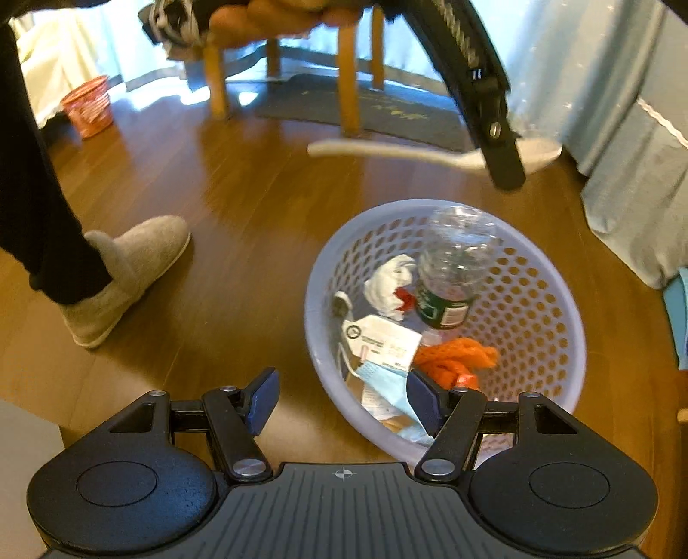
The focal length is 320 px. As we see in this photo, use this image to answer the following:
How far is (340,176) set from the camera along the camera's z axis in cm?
58.0

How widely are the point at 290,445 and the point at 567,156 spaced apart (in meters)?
1.095

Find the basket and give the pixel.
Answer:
(554, 301)

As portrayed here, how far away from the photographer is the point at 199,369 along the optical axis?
36.5cm

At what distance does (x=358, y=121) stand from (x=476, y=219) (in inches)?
22.72

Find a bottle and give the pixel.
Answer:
[452, 276]

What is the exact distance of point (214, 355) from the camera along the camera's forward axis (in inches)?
14.84

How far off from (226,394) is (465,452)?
6.8cm

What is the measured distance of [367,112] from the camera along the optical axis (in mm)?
746

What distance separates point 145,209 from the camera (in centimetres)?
51.2

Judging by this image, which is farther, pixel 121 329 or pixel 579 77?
pixel 579 77

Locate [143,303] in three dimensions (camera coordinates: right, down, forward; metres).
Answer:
(-0.300, 0.004, 0.407)

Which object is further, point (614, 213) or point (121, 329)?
point (614, 213)

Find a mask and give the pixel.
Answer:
(385, 381)

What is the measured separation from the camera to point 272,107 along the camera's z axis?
742 mm

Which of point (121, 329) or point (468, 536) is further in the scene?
point (121, 329)

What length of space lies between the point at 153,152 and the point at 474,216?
75.6 centimetres

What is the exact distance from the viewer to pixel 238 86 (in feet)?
2.758

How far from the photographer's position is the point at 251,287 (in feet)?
1.424

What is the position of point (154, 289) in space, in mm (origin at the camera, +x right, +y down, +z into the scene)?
(-289, -17, 422)
